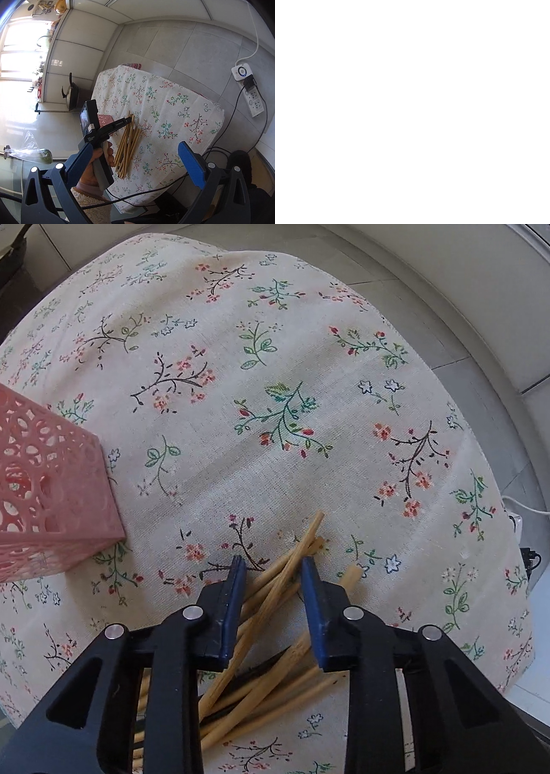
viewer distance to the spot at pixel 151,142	0.282m
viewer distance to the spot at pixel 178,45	0.494m
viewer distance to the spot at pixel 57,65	0.880m
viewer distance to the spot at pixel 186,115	0.211m
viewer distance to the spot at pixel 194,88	0.438m
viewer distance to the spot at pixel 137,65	0.517m
